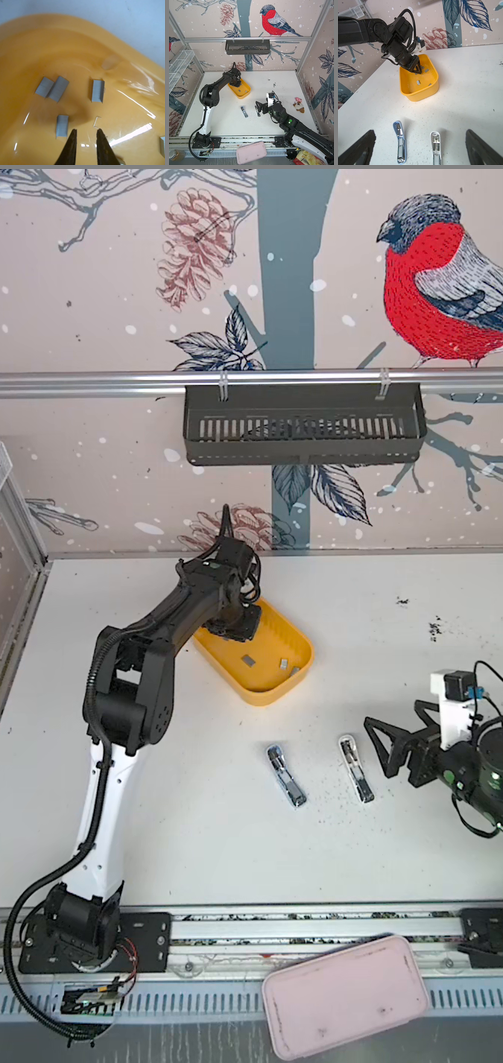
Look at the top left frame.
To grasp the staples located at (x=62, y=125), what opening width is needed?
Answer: Around 1.3 cm.
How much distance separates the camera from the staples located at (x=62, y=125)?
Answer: Around 10.9 cm.
